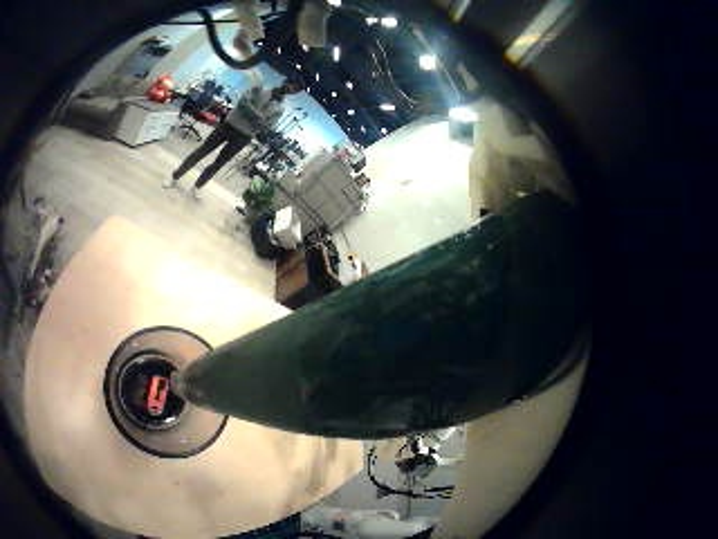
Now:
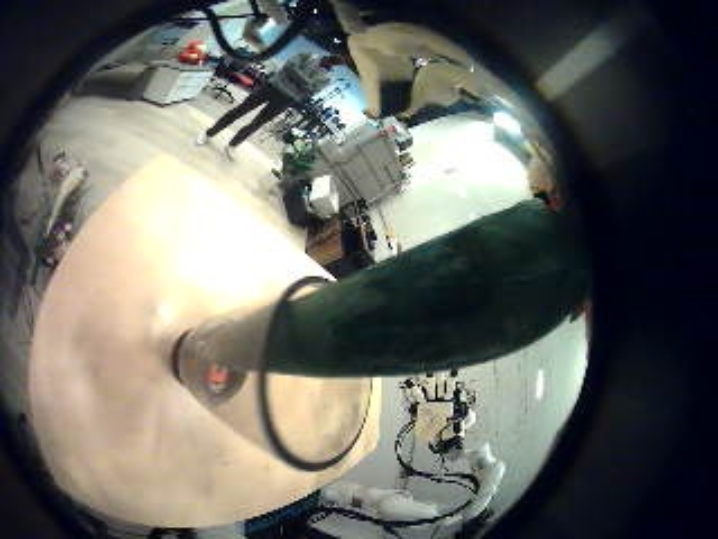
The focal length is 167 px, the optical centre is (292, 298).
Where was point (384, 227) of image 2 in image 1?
[348, 249]
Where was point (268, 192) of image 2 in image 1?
[233, 228]
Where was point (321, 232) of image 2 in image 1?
[288, 262]
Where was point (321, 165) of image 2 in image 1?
[282, 197]
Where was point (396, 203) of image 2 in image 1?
[358, 223]
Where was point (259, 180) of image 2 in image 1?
[224, 218]
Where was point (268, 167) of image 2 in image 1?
[232, 204]
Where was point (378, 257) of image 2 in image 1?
[342, 278]
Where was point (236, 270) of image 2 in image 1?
[176, 314]
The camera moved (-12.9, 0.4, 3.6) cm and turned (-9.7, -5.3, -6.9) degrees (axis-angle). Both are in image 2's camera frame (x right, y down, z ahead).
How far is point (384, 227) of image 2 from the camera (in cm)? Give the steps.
Match in image 1: (348, 249)
Lens distortion: too large to triangulate
Depth: about 177.7 cm
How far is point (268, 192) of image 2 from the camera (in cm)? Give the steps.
Match in image 1: (233, 228)
Lens distortion: too large to triangulate
Depth: about 172.7 cm
